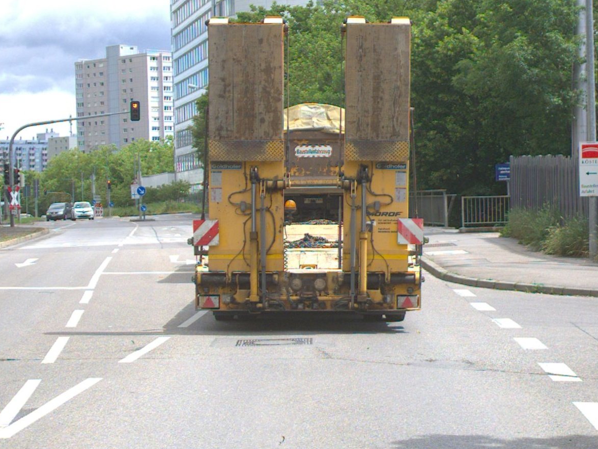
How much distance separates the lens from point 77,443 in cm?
1055

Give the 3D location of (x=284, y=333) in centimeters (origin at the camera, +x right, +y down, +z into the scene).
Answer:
(-16, 120, 1937)

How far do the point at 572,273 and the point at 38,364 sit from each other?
1513 cm

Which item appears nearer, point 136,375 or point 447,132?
point 136,375

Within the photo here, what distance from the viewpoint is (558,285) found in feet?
90.9

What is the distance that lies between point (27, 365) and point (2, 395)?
99.4 inches

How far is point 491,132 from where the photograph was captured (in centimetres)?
5939

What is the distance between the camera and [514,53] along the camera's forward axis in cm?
5184

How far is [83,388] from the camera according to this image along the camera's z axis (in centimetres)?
1364

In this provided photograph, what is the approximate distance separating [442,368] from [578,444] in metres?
4.64

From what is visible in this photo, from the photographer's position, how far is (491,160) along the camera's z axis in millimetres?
61341

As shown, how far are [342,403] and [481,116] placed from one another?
4800cm

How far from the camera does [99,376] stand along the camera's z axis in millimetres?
14634

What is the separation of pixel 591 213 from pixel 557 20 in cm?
1884

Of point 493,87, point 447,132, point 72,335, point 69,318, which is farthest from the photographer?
point 447,132

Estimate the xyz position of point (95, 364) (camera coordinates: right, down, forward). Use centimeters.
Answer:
(-183, 125, 1572)

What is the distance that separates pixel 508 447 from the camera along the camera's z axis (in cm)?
1069

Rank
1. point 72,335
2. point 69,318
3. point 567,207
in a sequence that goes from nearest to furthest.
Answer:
point 72,335 < point 69,318 < point 567,207

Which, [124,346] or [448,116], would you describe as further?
[448,116]

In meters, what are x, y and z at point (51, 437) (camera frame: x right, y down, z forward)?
(-1.53, 1.31, 10.80)

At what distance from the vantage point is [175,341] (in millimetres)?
18318

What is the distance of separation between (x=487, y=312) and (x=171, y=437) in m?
12.5

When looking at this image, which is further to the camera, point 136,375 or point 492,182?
point 492,182
